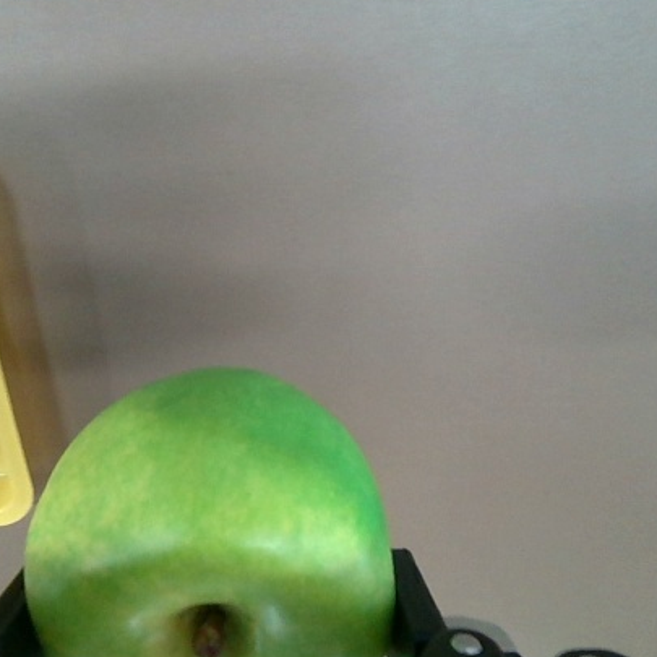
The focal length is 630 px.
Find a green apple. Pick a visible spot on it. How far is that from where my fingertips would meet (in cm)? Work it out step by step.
Where the fingertips would meet: at (222, 570), depth ≈ 16.4 cm
Green apple: at (211, 558), depth ≈ 10.9 cm
Ahead = object depth - fingertip depth = 10.9 - 16.4 = -5.5 cm
Right of the fingertips ≈ 0.2 cm
Down from the fingertips ≈ -2.2 cm
Total distance = √(ahead² + right² + down²) = √((-5.5)² + 0.2² + (-2.2)²) = 5.9 cm
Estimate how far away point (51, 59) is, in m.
0.334
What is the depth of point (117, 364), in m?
0.415
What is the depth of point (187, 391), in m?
0.131
